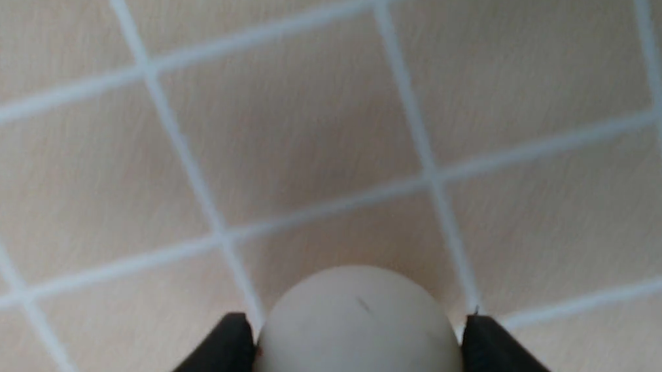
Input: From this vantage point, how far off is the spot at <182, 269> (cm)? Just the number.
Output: 12.8
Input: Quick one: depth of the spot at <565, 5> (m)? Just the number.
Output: 0.113
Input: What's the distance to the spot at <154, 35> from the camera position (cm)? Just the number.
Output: 11.6
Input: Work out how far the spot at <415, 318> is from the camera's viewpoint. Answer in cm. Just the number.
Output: 9.9
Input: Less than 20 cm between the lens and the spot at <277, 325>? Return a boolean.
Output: true
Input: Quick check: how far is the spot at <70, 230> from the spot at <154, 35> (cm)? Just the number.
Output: 4.5
